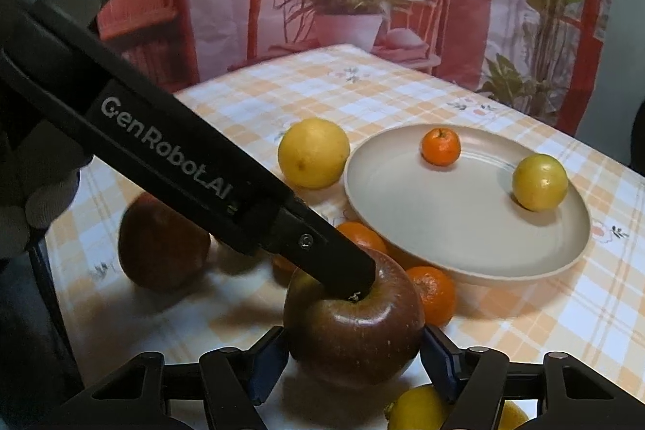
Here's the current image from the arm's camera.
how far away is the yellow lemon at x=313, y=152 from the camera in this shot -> The depth is 25.7 cm.
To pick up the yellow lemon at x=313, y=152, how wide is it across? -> I'd put it at 5.2 cm.
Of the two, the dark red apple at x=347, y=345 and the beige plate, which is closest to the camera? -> The dark red apple.
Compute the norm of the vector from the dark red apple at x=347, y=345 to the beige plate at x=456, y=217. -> About 17.8 cm.
